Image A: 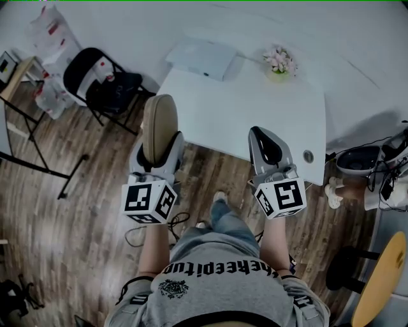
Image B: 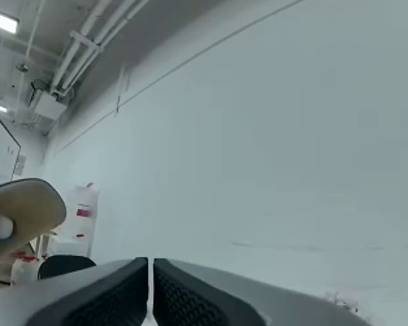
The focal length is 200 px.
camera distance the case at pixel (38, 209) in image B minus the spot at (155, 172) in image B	-0.94 m
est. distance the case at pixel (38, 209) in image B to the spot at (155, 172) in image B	0.94 m
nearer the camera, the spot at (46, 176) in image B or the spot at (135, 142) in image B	the spot at (135, 142) in image B
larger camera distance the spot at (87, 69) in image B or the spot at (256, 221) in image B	the spot at (87, 69) in image B
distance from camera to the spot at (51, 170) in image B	2.80 m
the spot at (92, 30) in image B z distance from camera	1.48 m
